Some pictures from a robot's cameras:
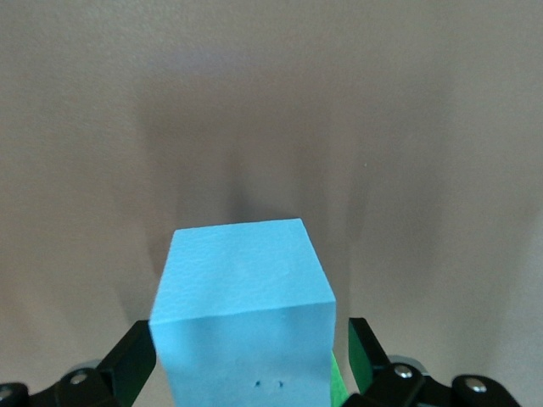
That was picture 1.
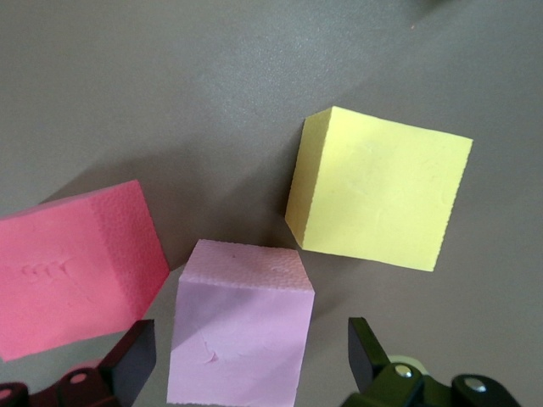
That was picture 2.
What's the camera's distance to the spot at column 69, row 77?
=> 6.9 inches
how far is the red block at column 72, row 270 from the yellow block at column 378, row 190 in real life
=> 5.2 inches
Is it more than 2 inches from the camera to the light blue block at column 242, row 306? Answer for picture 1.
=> yep
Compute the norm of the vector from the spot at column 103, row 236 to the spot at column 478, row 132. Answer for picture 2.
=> 8.3 inches
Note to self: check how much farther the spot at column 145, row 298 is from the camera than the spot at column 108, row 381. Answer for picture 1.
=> 2.1 inches
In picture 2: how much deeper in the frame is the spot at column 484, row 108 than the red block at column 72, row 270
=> 2.2 inches
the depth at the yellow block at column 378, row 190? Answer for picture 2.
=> 5.4 inches
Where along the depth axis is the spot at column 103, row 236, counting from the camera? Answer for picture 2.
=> 5.3 inches
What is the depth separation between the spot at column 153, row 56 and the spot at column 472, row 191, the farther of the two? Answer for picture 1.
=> 1.6 inches
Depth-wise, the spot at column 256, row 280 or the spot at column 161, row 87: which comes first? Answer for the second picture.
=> the spot at column 256, row 280
